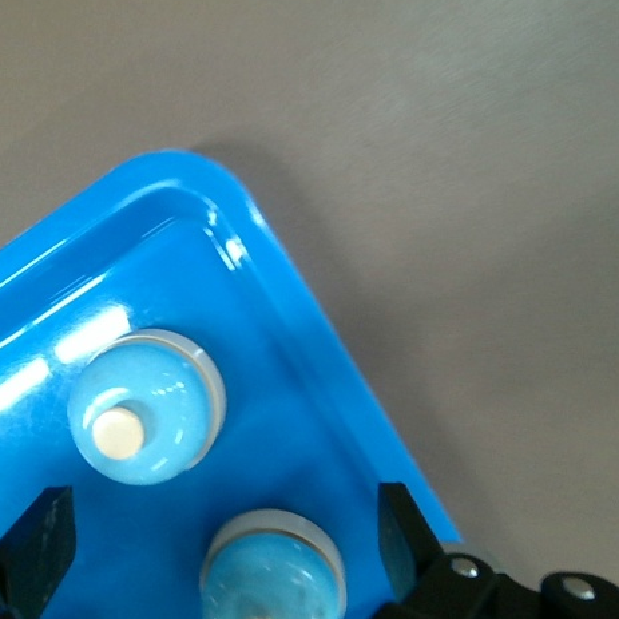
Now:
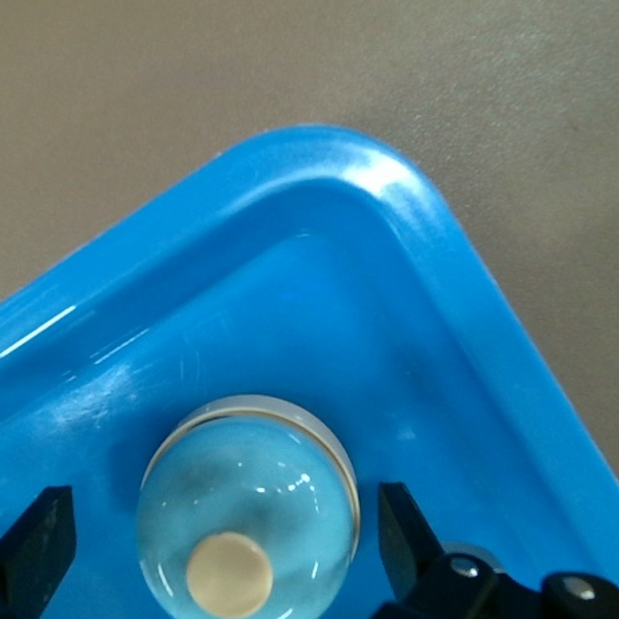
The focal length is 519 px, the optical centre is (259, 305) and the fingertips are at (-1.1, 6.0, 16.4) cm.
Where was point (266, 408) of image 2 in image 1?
[164, 339]
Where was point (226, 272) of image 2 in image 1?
[133, 245]
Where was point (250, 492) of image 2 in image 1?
[139, 389]
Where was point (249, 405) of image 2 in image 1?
[153, 335]
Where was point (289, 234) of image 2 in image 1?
[170, 221]
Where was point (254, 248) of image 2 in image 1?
[148, 229]
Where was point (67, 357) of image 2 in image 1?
[32, 297]
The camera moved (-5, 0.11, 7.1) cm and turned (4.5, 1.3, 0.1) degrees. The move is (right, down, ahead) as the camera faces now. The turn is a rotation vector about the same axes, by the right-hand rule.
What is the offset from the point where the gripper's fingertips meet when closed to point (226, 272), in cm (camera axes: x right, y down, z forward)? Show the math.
Match in image 1: (133, 245)
Lens distortion: small
Without the rotation = (133, 245) rotated by (-4.5, -1.3, -0.1) degrees = (121, 286)
Shift in x = 121 - 226 = -105 px
Pixels from centre = 121 - 259 = -138 px
Depth = (focal length · move right - pixels from centre · move ahead) / shift = (519 · (-5) - (-138) · 7.1) / (-105) = (-2595 - (-979.8)) / (-105) = -1615.2 / (-105) = 15.4 cm
Right of the camera = (x - centre x) · depth / focal length = (226 - 259) · 15.4 / 519 = -1.0 cm
Down from the camera = (y - centre y) · depth / focal length = (272 - 305) · 15.4 / 519 = -1.0 cm
From the fingertips = (right, down, depth) - fingertips = (-1.0, -1.0, 15.4) - (-1.1, 6.0, 16.4) = (0.1, -7.0, -1.0) cm
Would closing now pinch that exact spot? no
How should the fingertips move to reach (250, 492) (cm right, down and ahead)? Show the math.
Match in image 1: (139, 389)
Lens distortion: small
Without the rotation = (139, 389) rotated by (-4.5, -1.3, -0.1) degrees = (125, 432)
Shift in x = 125 - 250 = -125 px
Pixels from centre = 125 - 259 = -134 px
Depth = (focal length · move right - pixels from centre · move ahead) / shift = (519 · (-5) - (-134) · 7.1) / (-125) = (-2595 - (-951.4)) / (-125) = -1643.6 / (-125) = 13.1 cm
Right of the camera = (x - centre x) · depth / focal length = (250 - 259) · 13.1 / 519 = -0.2 cm
Down from the camera = (y - centre y) · depth / focal length = (492 - 305) · 13.1 / 519 = 4.7 cm
From the fingertips = (right, down, depth) - fingertips = (-0.2, 4.7, 13.1) - (-1.1, 6.0, 16.4) = (0.9, -1.3, -3.3) cm
Would closing now pinch that exact spot? maybe
